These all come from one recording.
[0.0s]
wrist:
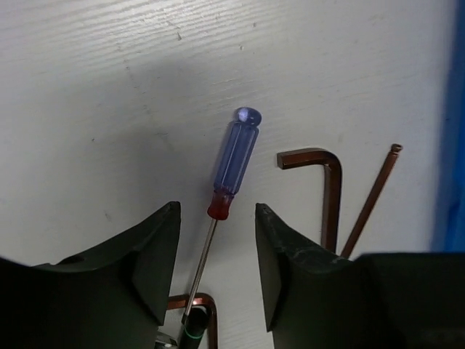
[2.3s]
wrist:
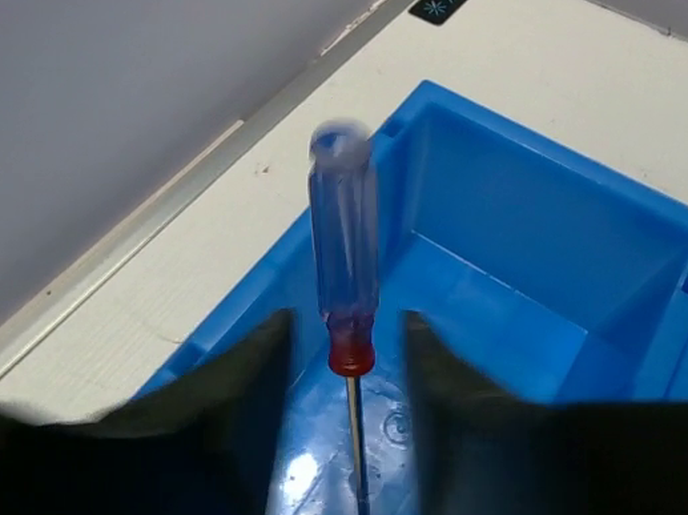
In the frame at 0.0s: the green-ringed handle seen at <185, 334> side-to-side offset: 2.8 cm to the left
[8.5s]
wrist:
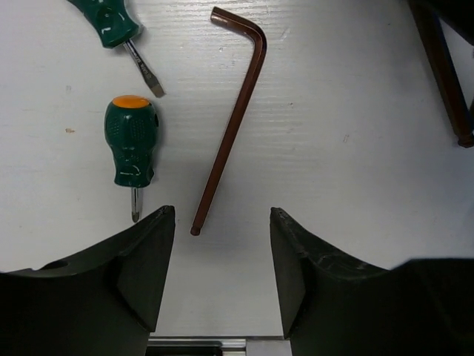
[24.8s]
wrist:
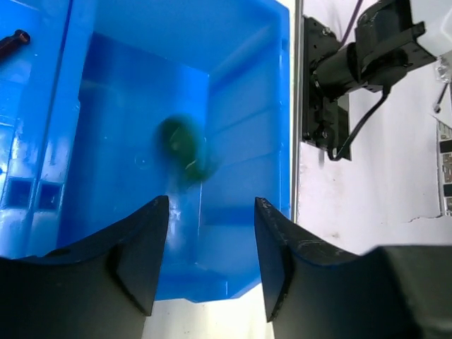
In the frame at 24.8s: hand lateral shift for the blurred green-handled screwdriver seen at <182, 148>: 3.4 cm to the left
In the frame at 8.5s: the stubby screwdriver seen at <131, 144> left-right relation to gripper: Left
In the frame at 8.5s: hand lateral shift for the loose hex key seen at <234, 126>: 0.7 cm to the right
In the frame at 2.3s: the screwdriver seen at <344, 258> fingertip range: 3.4 cm
